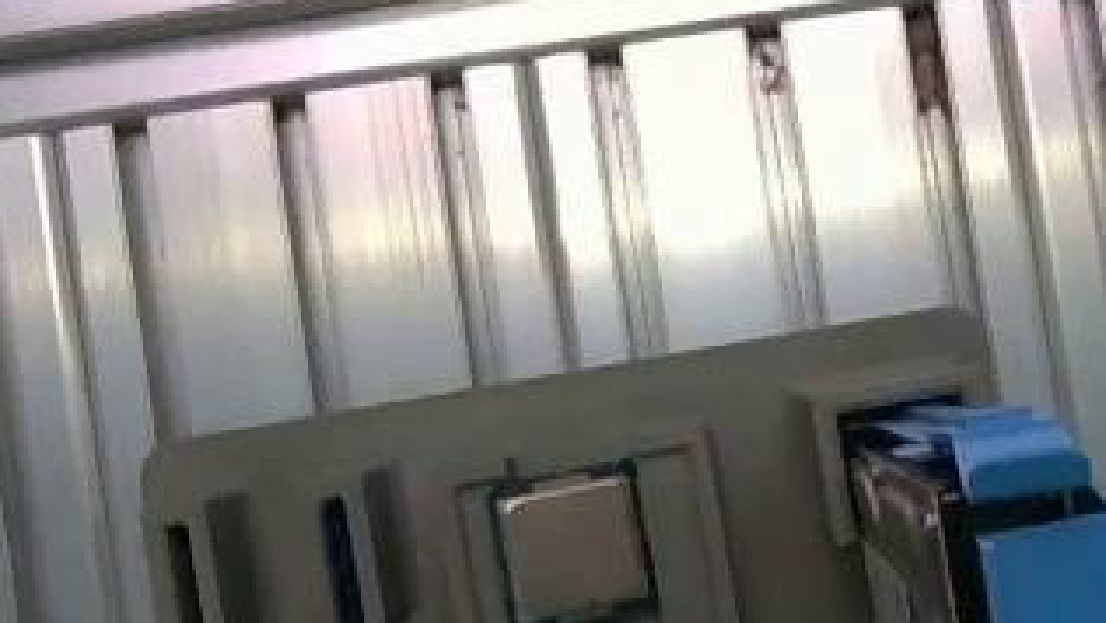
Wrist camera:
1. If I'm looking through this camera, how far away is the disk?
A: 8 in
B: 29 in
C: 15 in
A
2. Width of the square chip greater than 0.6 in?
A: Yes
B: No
A
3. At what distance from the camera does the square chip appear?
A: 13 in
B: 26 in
A
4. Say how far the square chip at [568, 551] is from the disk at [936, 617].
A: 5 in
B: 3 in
A
